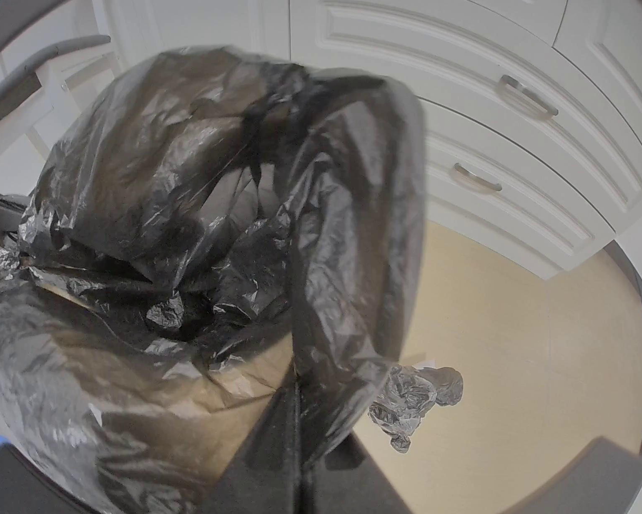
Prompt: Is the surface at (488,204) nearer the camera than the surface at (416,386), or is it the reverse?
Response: surface at (416,386)

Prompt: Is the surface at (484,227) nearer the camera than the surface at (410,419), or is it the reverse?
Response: surface at (410,419)

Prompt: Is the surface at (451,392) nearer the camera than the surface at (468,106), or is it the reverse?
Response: surface at (451,392)

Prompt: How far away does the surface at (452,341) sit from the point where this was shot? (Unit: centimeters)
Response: 36.9

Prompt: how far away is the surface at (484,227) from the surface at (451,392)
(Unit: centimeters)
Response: 42.6

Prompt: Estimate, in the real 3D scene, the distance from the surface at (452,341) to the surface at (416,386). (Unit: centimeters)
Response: 24.5

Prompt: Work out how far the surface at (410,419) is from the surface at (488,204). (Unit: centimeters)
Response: 44.5

